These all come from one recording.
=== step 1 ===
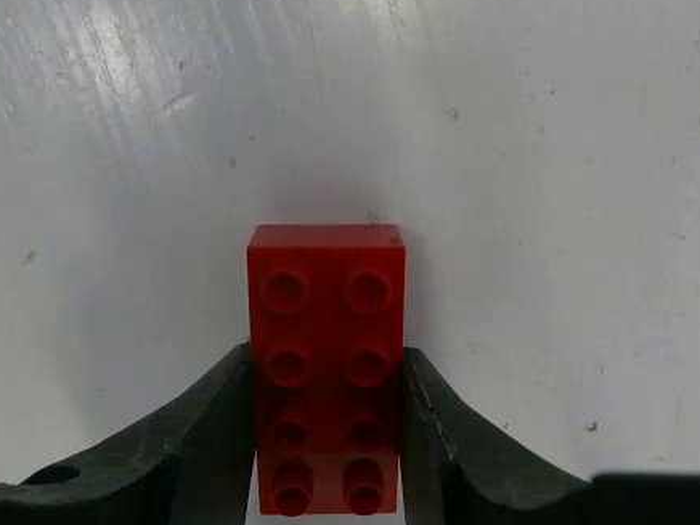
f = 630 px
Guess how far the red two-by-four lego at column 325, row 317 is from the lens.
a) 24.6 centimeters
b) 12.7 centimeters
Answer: b
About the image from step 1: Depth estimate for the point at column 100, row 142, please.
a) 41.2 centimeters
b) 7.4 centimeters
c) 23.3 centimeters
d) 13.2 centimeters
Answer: d
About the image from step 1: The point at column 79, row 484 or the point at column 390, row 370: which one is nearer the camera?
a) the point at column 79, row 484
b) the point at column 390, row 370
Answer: a
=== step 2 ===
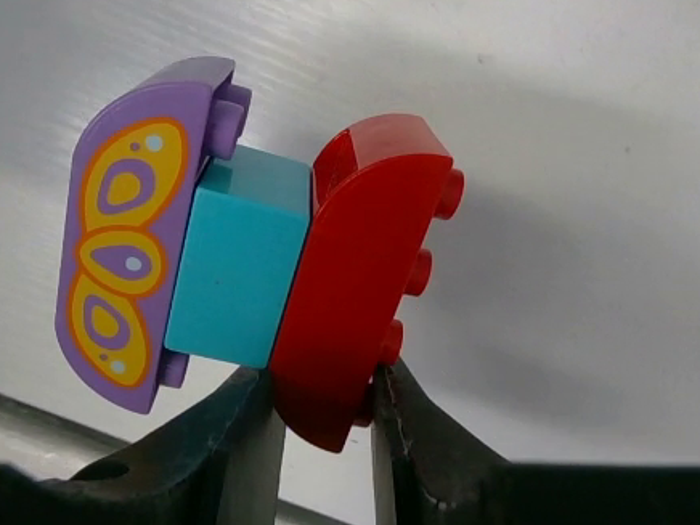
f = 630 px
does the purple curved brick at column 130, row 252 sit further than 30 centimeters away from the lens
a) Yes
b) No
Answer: b
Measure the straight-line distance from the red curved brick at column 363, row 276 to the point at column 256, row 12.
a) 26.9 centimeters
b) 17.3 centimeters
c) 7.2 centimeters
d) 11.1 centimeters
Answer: d
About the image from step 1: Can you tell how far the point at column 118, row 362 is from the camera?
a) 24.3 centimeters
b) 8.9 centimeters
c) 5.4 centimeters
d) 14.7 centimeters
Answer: d
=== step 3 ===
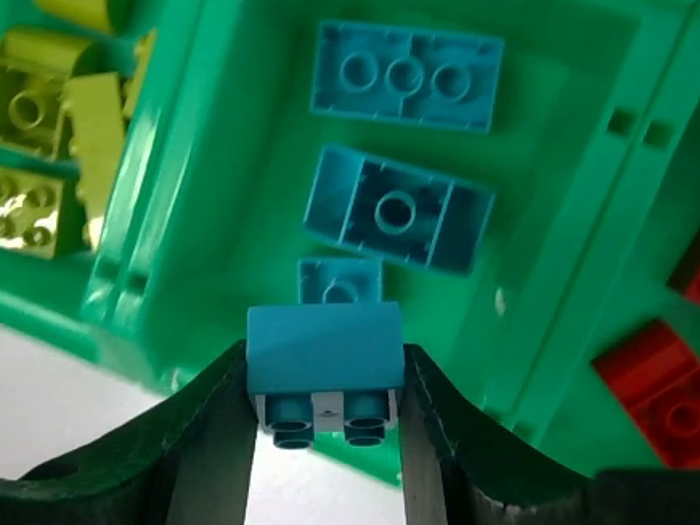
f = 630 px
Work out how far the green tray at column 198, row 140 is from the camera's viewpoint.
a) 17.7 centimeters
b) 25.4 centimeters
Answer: a
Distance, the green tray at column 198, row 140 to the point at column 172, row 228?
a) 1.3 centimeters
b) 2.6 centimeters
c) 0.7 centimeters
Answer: b
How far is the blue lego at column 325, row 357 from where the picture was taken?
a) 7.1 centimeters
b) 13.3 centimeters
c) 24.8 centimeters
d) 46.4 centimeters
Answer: b
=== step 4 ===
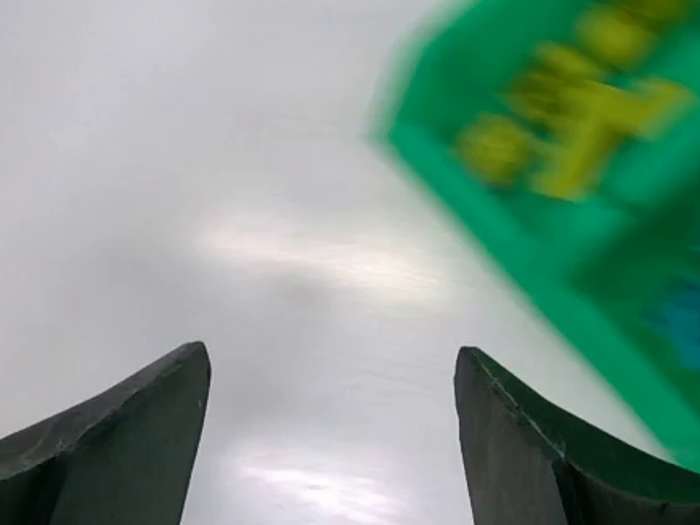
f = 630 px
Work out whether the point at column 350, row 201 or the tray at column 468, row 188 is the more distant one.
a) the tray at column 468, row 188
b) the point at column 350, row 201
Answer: b
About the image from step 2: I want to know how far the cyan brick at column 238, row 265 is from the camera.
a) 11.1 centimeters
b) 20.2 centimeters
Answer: a
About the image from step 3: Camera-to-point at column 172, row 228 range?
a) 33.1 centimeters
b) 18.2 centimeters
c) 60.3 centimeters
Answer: b
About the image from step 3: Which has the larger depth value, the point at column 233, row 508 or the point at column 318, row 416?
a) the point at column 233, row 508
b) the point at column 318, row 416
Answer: b
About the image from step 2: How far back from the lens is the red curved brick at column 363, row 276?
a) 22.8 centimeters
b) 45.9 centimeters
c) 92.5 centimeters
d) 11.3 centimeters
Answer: d
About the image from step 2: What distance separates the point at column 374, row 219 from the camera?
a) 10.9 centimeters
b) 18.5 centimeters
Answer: a
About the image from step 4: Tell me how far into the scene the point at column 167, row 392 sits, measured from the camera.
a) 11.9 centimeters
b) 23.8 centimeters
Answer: a
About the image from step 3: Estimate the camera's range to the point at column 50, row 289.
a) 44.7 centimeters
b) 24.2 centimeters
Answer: b
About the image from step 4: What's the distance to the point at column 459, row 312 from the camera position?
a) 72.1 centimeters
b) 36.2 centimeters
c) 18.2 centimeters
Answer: b
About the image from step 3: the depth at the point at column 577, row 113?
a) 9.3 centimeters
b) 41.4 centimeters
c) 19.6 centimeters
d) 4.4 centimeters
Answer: c
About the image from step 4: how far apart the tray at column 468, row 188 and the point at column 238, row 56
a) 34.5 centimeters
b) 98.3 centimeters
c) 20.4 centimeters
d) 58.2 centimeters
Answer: c
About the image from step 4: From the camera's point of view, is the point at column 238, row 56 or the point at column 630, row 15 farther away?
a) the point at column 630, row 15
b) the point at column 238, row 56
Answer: b
